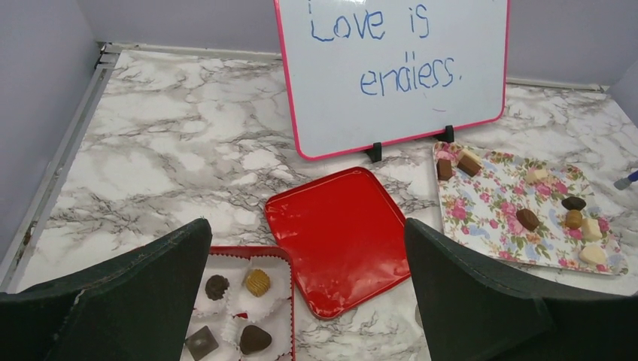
**Question:** Tell me the gap between the fingertips and the glossy red lid at pixel 335,218. Report lengths in cm.
**Answer:** about 32.7 cm

